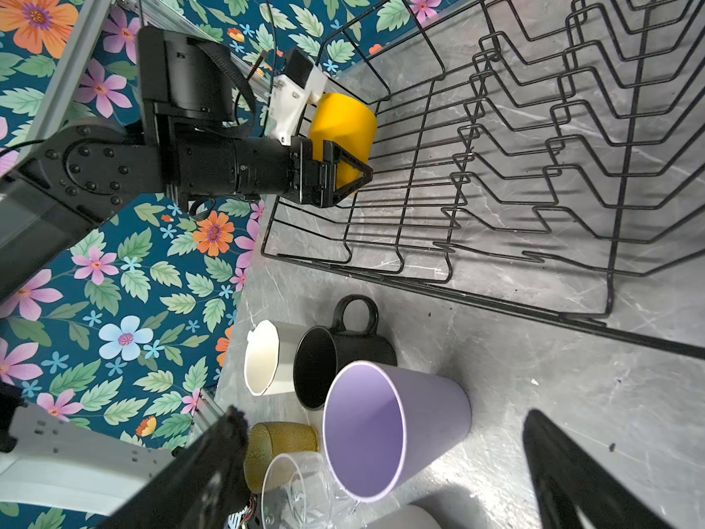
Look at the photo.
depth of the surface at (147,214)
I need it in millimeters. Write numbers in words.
Six hundred ninety millimetres
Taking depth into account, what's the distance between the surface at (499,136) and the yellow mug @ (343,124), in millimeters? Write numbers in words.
One hundred eighty-four millimetres
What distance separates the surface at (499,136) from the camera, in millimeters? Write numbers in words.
Three hundred twenty-six millimetres
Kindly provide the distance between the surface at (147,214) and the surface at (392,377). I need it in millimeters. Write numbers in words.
Six hundred ninety-two millimetres
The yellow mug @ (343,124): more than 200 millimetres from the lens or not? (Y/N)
Y
